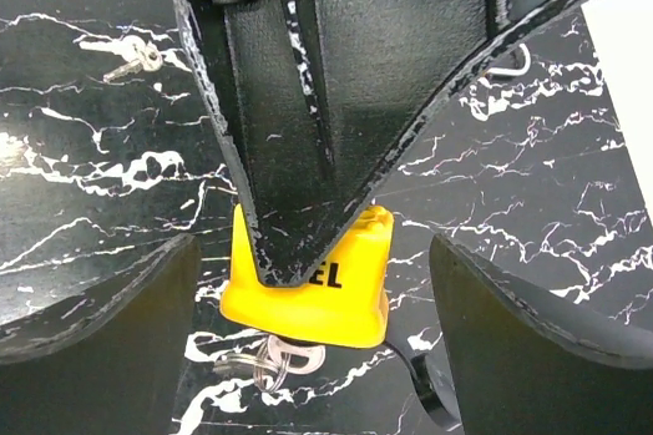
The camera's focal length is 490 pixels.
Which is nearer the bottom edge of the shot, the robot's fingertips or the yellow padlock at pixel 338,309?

the yellow padlock at pixel 338,309

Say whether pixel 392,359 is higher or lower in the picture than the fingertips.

lower

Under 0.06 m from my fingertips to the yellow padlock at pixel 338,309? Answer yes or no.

yes

